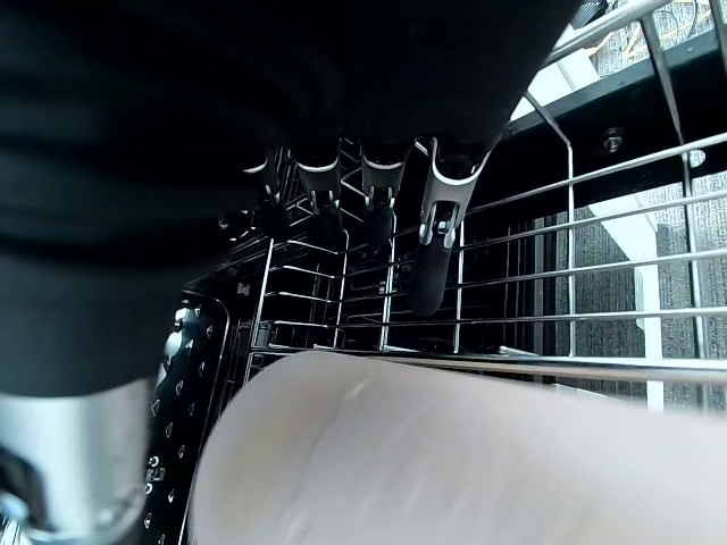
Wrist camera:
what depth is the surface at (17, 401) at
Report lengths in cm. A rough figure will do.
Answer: roughly 7 cm
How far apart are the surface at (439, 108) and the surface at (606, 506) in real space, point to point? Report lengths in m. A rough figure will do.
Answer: roughly 0.08 m
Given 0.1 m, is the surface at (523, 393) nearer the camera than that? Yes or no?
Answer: yes
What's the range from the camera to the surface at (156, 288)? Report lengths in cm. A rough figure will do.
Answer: roughly 7 cm
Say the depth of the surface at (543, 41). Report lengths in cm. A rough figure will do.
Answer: roughly 6 cm
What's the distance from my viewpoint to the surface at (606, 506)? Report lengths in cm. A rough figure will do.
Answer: roughly 7 cm
